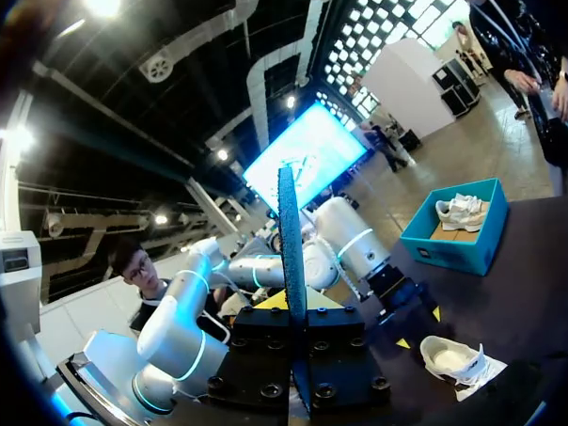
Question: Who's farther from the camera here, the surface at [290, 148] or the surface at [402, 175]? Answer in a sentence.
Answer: It's the surface at [402, 175].

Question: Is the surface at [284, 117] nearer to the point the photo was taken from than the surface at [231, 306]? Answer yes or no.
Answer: no

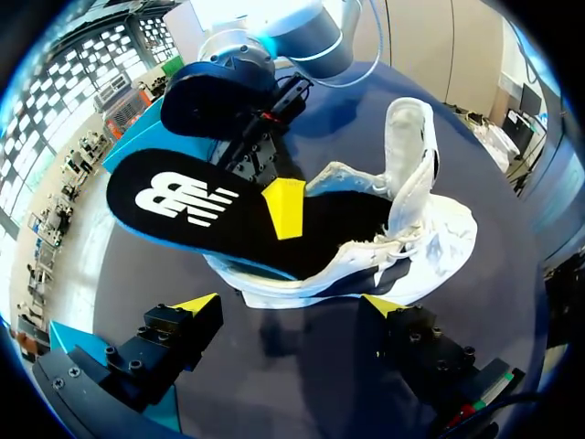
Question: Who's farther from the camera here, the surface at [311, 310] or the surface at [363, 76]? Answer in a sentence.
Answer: It's the surface at [363, 76].

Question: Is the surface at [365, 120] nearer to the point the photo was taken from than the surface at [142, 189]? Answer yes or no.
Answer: no

